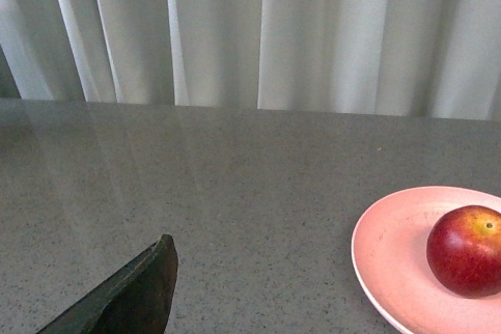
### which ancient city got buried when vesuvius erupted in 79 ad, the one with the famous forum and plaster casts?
pompeii

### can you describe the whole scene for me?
a round red fruit that looks like an apple sits on a pink plate at the right of a speckled grey surface. pale curtains hang along the back, and a dark gripper finger pokes in at the lower left. the rest of the surface is mostly empty.

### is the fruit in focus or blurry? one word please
focused

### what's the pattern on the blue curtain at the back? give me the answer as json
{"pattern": "none", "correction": "the curtain is a plain pale grey or white, not blue"}

### What is the forward (approach-axis) distance from the jaw tips to the apple at column 471, row 248?
19.0 cm

### Give the two-axis move, ignoring depth, that centers the gripper on the plate at column 406, row 283.
9.2 cm to the right, then 22.5 cm down

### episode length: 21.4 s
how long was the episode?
21.4 seconds

### Would the hand remain short of the plate at column 406, row 283 following a 10 cm forward move along its axis?
yes

